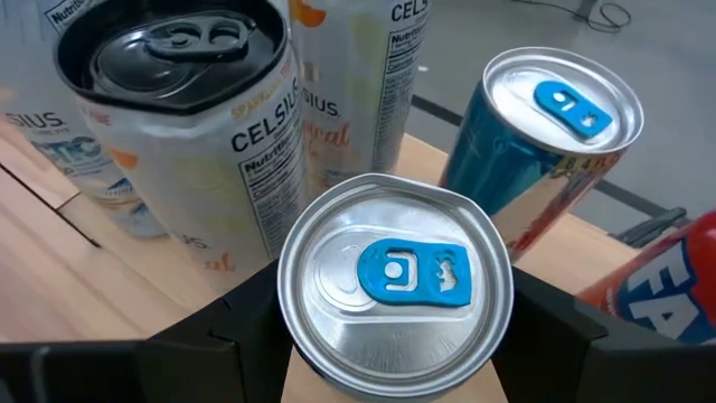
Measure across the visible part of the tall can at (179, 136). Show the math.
Real size ≈ 5.1 cm
Opposite edges: (99, 142), (300, 129)
Apparent size = √((300 − 99)² + (142 − 129)²) = 201 px
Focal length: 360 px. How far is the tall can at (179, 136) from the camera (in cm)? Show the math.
Depth = focal length × real size ÷ apparent size = 360 × 5.1 ÷ 201 = 9.1 cm
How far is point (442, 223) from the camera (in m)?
0.09
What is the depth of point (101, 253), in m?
0.28
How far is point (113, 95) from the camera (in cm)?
8.1
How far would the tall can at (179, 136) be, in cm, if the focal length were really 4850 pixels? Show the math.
Depth = focal length × real size ÷ apparent size = 4850 × 5.1 ÷ 201 = 123.1 cm
